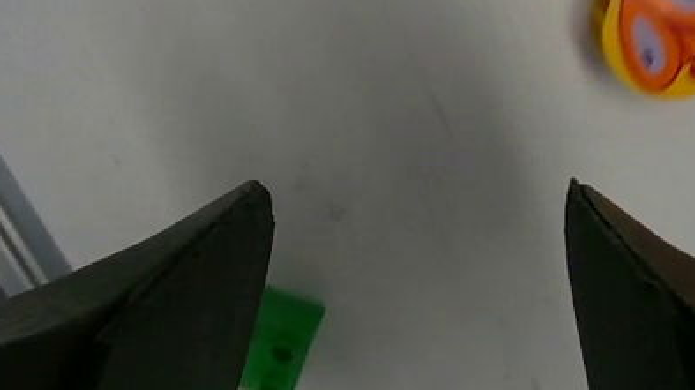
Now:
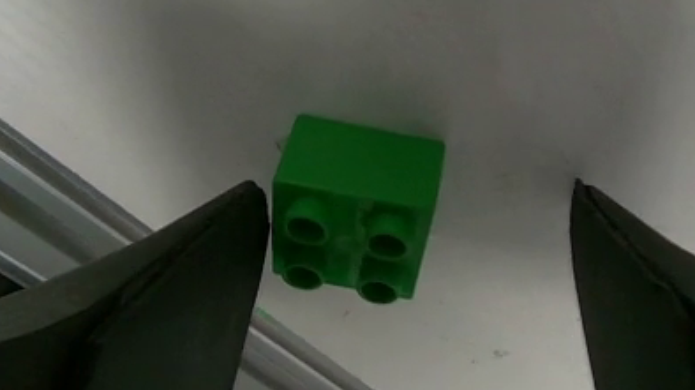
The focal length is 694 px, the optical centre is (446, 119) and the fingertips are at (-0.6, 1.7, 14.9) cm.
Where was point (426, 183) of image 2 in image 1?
[310, 325]
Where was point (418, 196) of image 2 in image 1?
[304, 331]
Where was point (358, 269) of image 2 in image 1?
[261, 373]
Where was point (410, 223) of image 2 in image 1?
[296, 345]
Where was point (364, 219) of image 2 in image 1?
[270, 337]
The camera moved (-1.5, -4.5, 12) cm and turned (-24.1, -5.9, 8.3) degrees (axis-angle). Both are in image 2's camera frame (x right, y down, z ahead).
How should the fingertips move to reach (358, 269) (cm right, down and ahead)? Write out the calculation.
Same point in image 1: (261, 373)
Lens distortion: small
Corrected for the turn = (261, 373) rotated by (24.1, 5.9, -8.3) degrees = (361, 86)
Shift in y = 86 - 269 = -183 px
Pixels from centre = 86 - 119 = -33 px
Depth = (focal length · move down - pixels from centre · move ahead) / shift = (694 · (-4.5) - (-33) · 12) / (-183) = (-3123 - (-396)) / (-183) = -2727 / (-183) = 14.9 cm
Right of the camera = (x - centre x) · depth / focal length = (358 - 446) · 14.9 / 694 = -1.9 cm
Down from the camera = (y - centre y) · depth / focal length = (269 - 119) · 14.9 / 694 = 3.2 cm
Offset = (right, down, depth) - fingertips = (-1.9, 3.2, 14.9) - (-0.6, 1.7, 14.9) = (-1.3, 1.5, 0.0) cm
Between the fingers? yes
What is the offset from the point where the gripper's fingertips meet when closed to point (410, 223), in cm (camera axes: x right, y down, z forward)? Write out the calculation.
Same point in image 1: (296, 345)
Lens distortion: small
Corrected for the turn = (296, 345) rotated by (24.1, 5.9, -8.3) degrees = (387, 58)
Shift in y = 58 - 223 = -165 px
Pixels from centre = 58 - 119 = -61 px
Depth = (focal length · move down - pixels from centre · move ahead) / shift = (694 · (-4.5) - (-61) · 12) / (-165) = (-3123 - (-732)) / (-165) = -2391 / (-165) = 14.5 cm
Right of the camera = (x - centre x) · depth / focal length = (410 - 446) · 14.5 / 694 = -0.8 cm
Down from the camera = (y - centre y) · depth / focal length = (223 - 119) · 14.5 / 694 = 2.2 cm
Offset = (right, down, depth) - fingertips = (-0.8, 2.2, 14.5) - (-0.6, 1.7, 14.9) = (-0.2, 0.5, -0.4) cm
Between the fingers? yes
